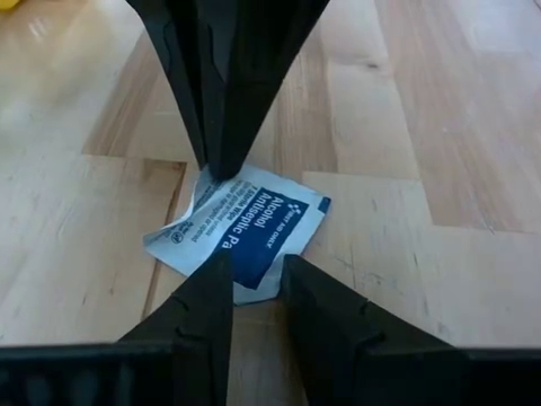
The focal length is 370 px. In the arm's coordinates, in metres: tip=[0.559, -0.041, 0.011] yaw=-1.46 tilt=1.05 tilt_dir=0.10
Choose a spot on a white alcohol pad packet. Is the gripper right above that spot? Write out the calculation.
White alcohol pad packet: at (242, 220)
Going straight down, the gripper lands at: (262, 269)
Gap right in the picture ≈ -0.006 m
Gap up in the picture ≈ 0.009 m
Picture right, in the arm's axes = (cos(yaw), sin(yaw)) = (cos(-1.46), sin(-1.46)) = (0.111, -0.994)
Picture up, in the arm's axes = (-sin(yaw), cos(yaw)) = (0.994, 0.111)
Move = gap right × picture right + gap up × picture up = -0.006 × (0.111, -0.994) + 0.009 × (0.994, 0.111) = (0.008, 0.007) m
Goal = tip + move = (0.559, -0.041) + (0.008, 0.007) = (0.567, -0.034) m
Distance to move = √(0.008² + 0.007²) = 0.011 m
Lined up (within 0.02 m)? 0.011 < 0.02, so yes
